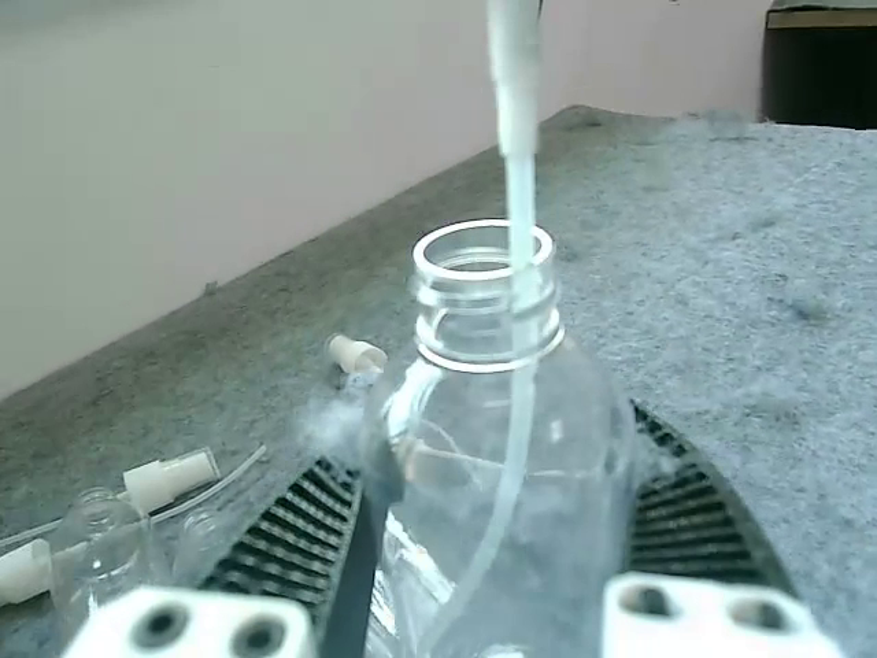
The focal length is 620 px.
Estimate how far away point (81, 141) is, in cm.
40.7
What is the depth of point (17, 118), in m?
0.379
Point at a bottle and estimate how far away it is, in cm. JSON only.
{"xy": [507, 524], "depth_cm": 10.2}
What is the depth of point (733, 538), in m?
0.085
